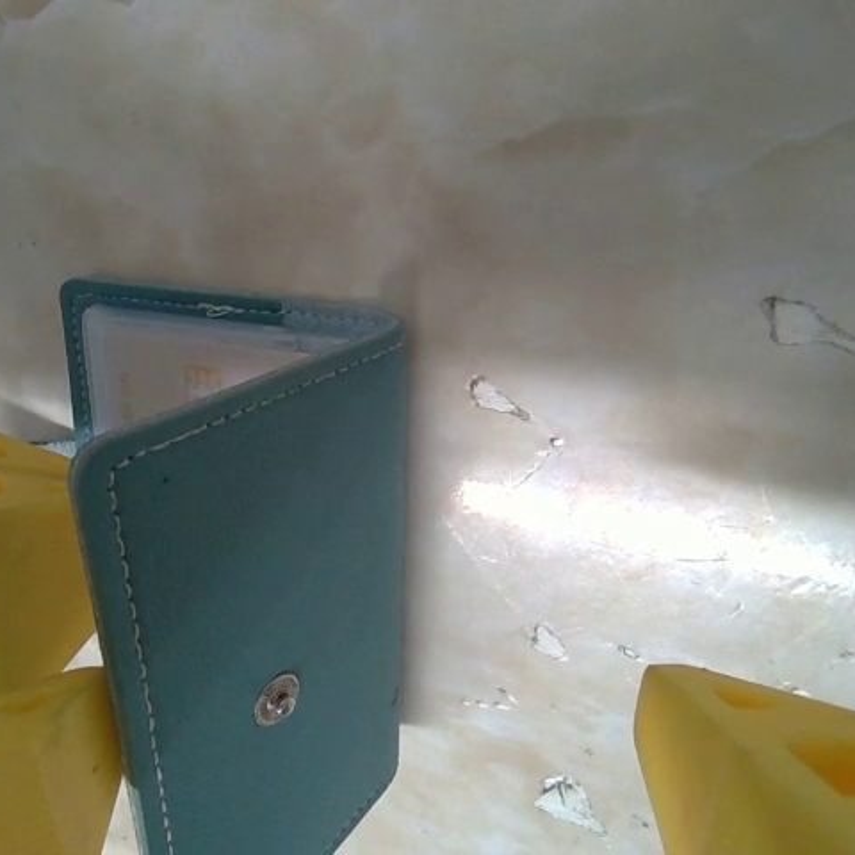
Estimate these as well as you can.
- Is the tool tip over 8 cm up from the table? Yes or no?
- No
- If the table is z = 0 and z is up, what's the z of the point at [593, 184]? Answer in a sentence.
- It's 0.0 cm up.
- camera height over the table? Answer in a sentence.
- It's 12.6 cm up.
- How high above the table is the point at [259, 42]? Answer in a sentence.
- It's 0.0 cm up.
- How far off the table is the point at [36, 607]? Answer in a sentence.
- It's 6.7 cm up.
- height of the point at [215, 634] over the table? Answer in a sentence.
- Its height is 6.2 cm.
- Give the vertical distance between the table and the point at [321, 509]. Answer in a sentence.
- Its height is 3.7 cm.
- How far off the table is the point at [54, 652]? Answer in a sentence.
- Its height is 6.6 cm.
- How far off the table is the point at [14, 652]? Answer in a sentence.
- It's 7.2 cm up.
